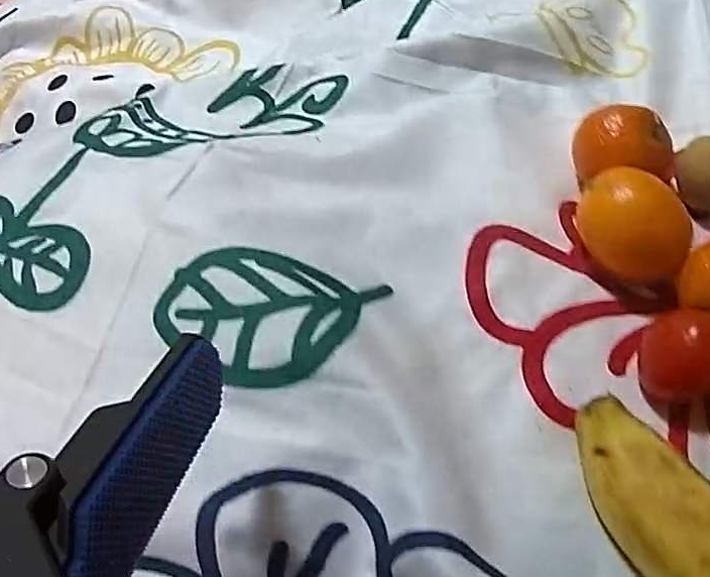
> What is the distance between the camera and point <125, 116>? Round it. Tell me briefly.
Roughly 23 cm.
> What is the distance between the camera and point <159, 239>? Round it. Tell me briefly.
Roughly 18 cm.
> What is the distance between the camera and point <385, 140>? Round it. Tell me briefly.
Roughly 23 cm.
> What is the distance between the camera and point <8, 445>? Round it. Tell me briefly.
Roughly 14 cm.
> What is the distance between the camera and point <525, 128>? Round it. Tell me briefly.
Roughly 24 cm.
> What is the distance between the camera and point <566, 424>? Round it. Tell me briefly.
Roughly 16 cm.
